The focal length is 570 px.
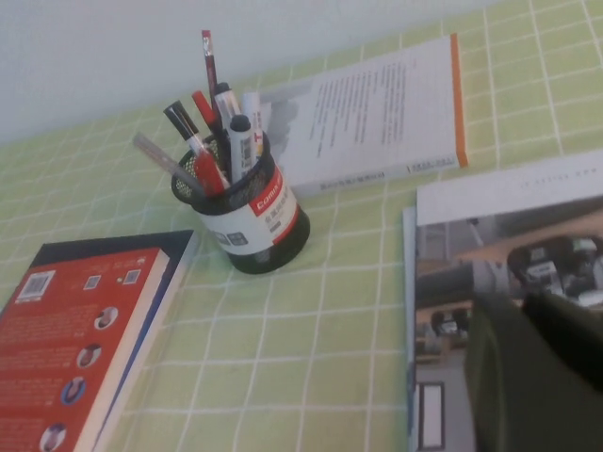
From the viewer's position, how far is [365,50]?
0.69m

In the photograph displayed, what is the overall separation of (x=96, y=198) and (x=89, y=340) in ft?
0.90

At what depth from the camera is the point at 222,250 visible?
0.55 metres

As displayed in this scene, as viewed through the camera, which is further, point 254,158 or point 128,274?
point 128,274

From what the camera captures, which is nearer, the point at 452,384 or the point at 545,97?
the point at 452,384

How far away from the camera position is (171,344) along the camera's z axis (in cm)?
49.3

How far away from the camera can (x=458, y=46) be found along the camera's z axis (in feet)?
2.05

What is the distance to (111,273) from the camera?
55.3 centimetres

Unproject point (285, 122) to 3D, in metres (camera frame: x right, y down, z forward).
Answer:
(-0.010, -0.122, 0.635)

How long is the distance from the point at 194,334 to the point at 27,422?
0.15 meters

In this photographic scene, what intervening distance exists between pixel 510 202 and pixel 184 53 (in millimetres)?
513

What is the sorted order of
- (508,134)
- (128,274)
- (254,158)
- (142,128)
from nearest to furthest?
(254,158), (508,134), (128,274), (142,128)

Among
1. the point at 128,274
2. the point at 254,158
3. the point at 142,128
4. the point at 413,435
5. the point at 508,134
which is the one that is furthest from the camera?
the point at 142,128

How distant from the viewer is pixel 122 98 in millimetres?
855

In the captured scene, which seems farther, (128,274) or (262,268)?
(128,274)

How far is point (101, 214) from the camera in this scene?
69.3cm

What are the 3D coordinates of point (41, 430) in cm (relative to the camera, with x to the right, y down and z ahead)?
(-19.7, 15.6, 44.9)

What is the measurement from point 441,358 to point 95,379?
10.86 inches

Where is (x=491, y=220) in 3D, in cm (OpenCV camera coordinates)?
(14.8, -0.9, 43.0)

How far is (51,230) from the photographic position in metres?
0.71

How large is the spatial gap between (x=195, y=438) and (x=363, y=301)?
16.0 centimetres

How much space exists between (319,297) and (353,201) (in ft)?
0.35

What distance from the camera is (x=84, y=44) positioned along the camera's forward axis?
790mm
